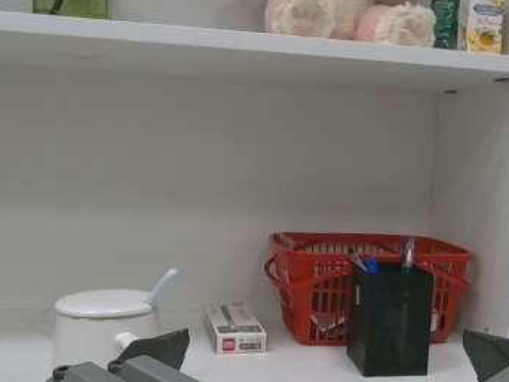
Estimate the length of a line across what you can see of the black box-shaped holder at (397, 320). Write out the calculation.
Actual size ≈ 8.3 cm
Edge pixels: (351, 317), (429, 322)
Apparent size = √((429 - 351)² + (322 - 317)²) = 78 px
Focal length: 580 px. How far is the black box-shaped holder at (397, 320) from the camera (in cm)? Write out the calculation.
Depth = focal length × actual size / apparent size = 580 × 8.3 / 78 = 61.7 cm
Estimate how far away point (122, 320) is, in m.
0.461
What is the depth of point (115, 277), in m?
0.804
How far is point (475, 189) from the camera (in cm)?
74.7
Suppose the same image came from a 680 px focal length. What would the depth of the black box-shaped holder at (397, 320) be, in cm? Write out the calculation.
Depth = focal length × actual size / apparent size = 680 × 8.3 / 78 = 72.4 cm
